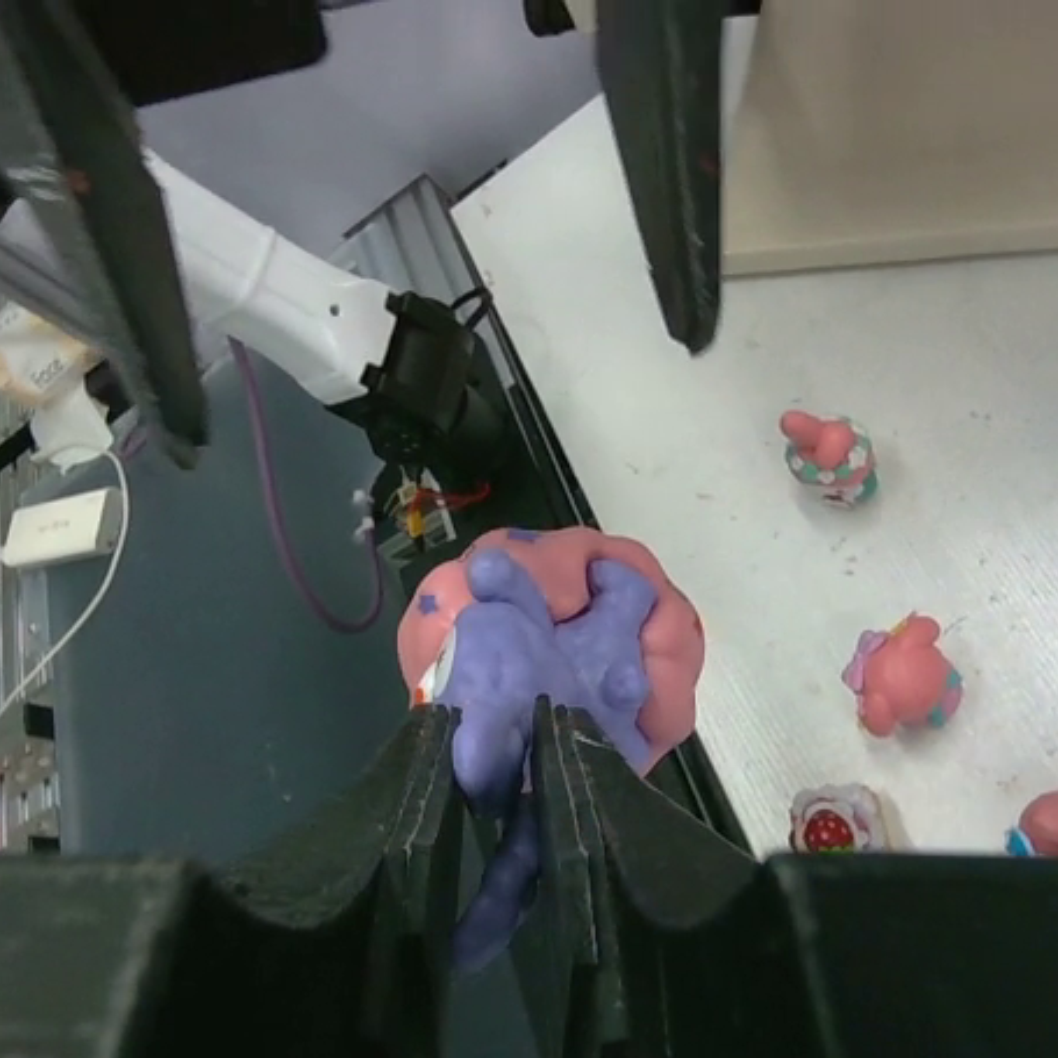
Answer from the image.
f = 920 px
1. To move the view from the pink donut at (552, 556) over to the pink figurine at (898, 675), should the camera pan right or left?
right
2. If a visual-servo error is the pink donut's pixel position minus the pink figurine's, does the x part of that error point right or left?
left
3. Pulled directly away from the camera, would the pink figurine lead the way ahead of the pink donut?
yes
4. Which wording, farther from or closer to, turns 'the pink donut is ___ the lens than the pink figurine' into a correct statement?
closer to
